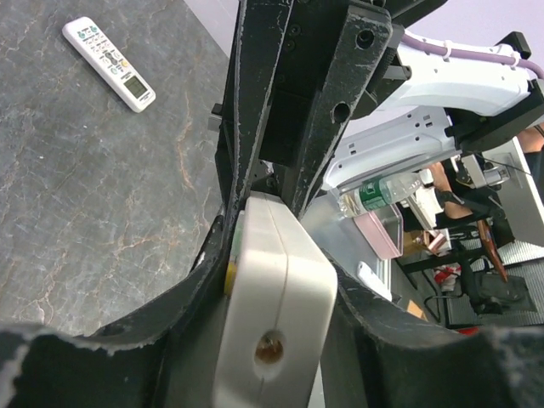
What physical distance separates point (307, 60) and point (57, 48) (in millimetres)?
410

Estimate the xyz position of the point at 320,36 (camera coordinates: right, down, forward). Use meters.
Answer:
(0.023, -0.079, 0.172)

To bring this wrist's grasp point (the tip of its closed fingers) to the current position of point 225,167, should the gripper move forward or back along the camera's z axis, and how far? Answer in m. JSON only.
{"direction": "forward", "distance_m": 0.064}

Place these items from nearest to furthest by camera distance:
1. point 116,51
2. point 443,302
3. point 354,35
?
1. point 354,35
2. point 116,51
3. point 443,302

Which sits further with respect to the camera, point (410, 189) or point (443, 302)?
point (443, 302)

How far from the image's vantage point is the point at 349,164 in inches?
20.57

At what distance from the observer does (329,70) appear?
0.165m

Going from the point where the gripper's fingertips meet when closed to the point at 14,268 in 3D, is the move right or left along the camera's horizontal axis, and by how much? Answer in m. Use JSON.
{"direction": "left", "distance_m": 0.238}

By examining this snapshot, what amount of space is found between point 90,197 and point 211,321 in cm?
38.0

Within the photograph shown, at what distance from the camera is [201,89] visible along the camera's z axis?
651mm

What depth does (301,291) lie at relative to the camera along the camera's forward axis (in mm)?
77

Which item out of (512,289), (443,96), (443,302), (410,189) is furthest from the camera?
(443,302)

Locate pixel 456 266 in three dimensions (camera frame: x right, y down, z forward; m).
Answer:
(1.939, 0.659, 3.840)

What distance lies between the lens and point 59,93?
43.3cm

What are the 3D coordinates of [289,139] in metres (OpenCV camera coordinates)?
(0.010, -0.036, 0.209)

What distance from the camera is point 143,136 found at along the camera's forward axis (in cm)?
51.2

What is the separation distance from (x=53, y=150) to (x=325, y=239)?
0.569m

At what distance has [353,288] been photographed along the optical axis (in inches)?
3.78

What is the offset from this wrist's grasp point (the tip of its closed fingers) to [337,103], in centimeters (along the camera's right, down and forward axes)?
(3.1, -6.5, 2.0)

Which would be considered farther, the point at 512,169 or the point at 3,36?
the point at 512,169

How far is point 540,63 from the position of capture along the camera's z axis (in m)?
0.697

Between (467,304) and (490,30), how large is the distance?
3.729m

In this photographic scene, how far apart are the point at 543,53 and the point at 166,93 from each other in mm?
696

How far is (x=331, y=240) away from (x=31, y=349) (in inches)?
32.40

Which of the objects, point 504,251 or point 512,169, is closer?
point 512,169

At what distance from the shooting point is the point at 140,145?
503mm

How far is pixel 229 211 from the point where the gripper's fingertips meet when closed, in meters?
0.033
